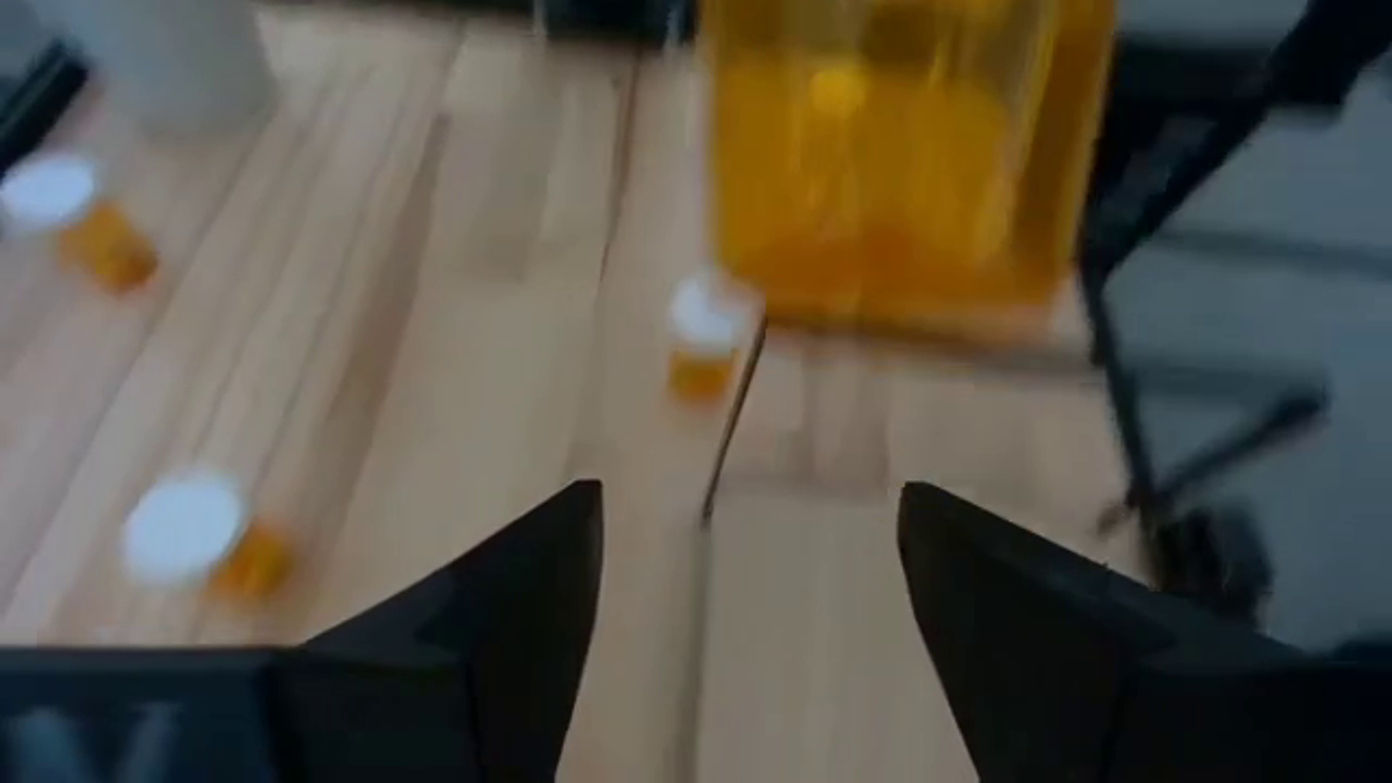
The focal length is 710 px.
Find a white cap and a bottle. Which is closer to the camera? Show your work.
White cap: at (185, 523), depth ≈ 29.7 cm
Bottle: at (55, 205), depth ≈ 37.1 cm
Comparison: 29.7 < 37.1
Closer: white cap
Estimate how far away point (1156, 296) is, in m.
1.595
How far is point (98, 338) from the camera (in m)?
0.408
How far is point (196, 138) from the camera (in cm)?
49.1
